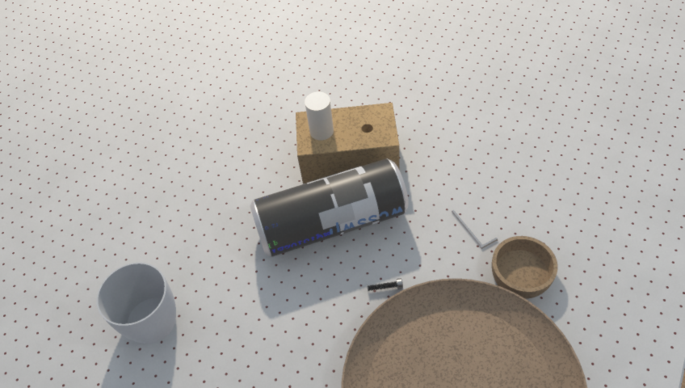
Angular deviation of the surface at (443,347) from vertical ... 90°
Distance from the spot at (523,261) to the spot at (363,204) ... 14.8 cm
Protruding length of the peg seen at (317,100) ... 4.1 cm
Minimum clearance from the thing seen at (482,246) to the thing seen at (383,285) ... 7.8 cm
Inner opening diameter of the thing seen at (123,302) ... 5.3 cm
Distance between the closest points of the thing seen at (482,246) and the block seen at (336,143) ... 6.5 cm
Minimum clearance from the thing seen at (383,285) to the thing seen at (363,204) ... 5.1 cm
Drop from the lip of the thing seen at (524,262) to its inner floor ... 1.6 cm
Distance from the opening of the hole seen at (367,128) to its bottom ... 1.1 cm
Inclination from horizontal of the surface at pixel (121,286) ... 86°
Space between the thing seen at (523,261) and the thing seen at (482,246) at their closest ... 1.1 cm
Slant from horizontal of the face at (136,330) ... 88°
